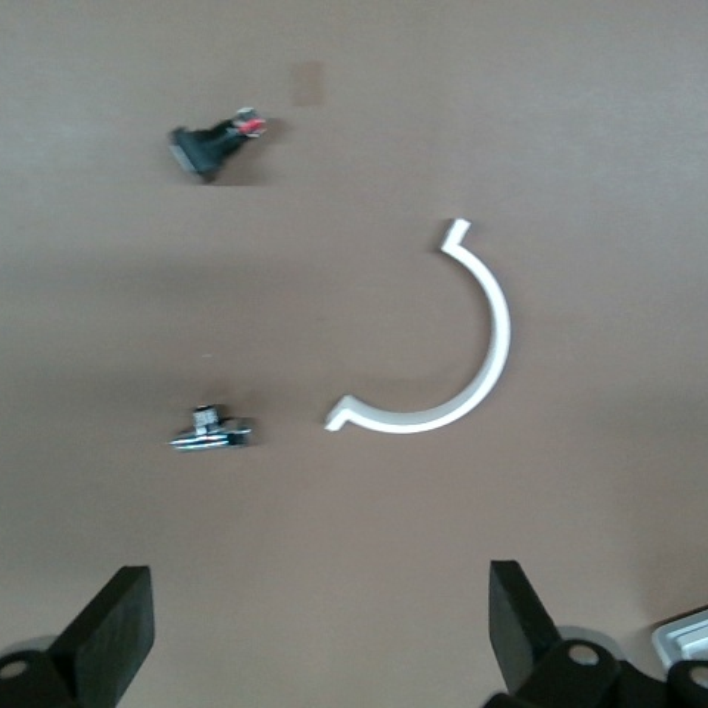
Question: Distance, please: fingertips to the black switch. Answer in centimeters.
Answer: About 33.0 centimeters straight-line.

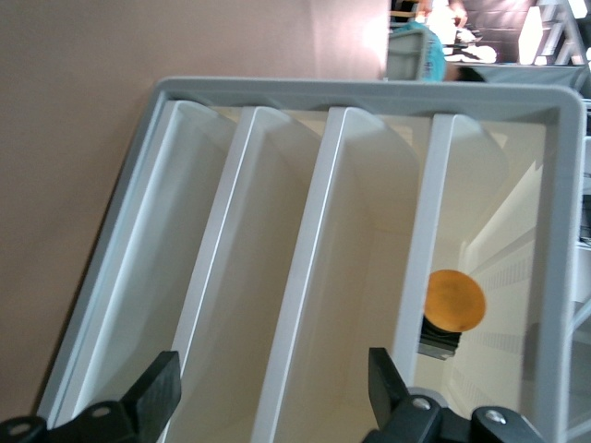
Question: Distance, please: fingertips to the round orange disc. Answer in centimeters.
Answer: About 11.6 centimeters straight-line.

